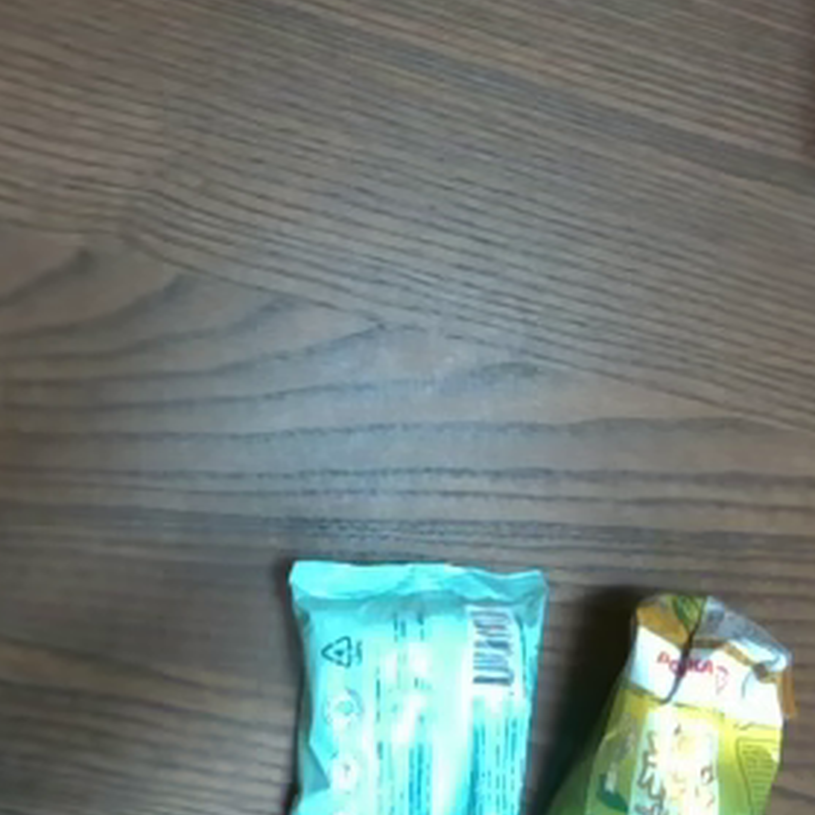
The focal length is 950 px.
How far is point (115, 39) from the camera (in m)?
0.289
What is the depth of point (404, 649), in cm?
28.7
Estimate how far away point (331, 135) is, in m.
0.302
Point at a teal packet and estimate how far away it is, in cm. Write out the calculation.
Pixel: (419, 632)
Opposite edges: (297, 768), (522, 783)
Size in the image = sqrt((522 - 297)**2 + (783 - 768)**2) = 225 px
Real size ~ 6.9 cm
Distance = focal length * real size / size in the image = 950 * 6.9 / 225 = 29.1 cm
